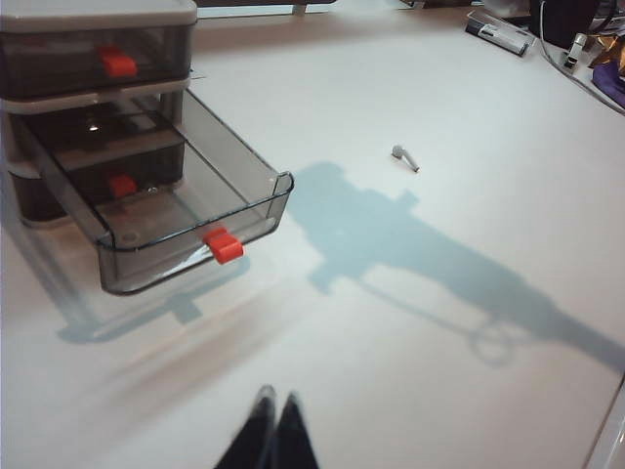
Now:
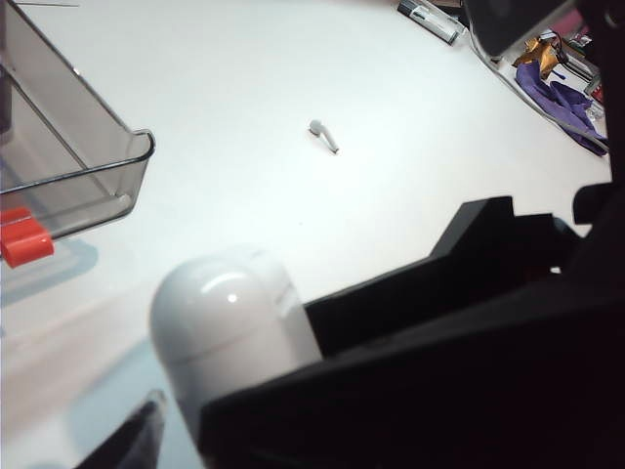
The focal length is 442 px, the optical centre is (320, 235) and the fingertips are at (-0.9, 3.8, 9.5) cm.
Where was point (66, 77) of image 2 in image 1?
[229, 138]
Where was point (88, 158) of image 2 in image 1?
[248, 196]
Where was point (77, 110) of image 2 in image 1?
[238, 162]
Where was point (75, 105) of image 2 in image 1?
[237, 158]
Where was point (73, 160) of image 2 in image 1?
[238, 198]
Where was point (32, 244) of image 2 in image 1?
[233, 249]
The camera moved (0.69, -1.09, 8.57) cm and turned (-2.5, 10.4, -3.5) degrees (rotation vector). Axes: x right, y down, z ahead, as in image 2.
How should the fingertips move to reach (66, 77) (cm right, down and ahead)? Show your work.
In image 1: (229, 138)
Lens distortion: small
Corrected for the turn = (229, 138) rotated by (2.5, -10.4, 3.5) degrees = (147, 103)
Parallax in x = 147 - 66 = 81 px
Pixels from centre = 147 - 320 = -173 px
Depth = (focal length · move right - pixels from centre · move ahead) / parallax = (442 · 0.69 - (-173) · 8.57) / 81 = (304.98 - (-1482.61)) / 81 = 1787.59 / 81 = 22.1 cm
Right of the camera ≈ -12.6 cm
Down from the camera ≈ -7.8 cm
Offset = (right, down, depth) - fingertips = (-12.6, -7.8, 22.1) - (-0.9, 3.8, 9.5) = (-11.7, -11.6, 12.6) cm
If I closed now, would that point be between the fingertips? no
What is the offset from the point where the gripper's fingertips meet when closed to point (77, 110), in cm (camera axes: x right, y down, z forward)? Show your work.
In image 1: (238, 162)
Lens distortion: small
Corrected for the turn = (238, 162) rotated by (2.5, -10.4, 3.5) degrees = (156, 130)
Parallax in x = 156 - 77 = 79 px
Pixels from centre = 156 - 320 = -164 px
Depth = (focal length · move right - pixels from centre · move ahead) / parallax = (442 · 0.69 - (-164) · 8.57) / 79 = (304.98 - (-1405.48)) / 79 = 1710.46 / 79 = 21.7 cm
Right of the camera = (x - centre x) · depth / focal length = (77 - 320) · 21.7 / 442 = -11.9 cm
Down from the camera = (y - centre y) · depth / focal length = (110 - 235) · 21.7 / 442 = -6.1 cm
Offset = (right, down, depth) - fingertips = (-11.9, -6.1, 21.7) - (-0.9, 3.8, 9.5) = (-11.0, -9.9, 12.2) cm
If I closed now, would that point be between the fingertips? no
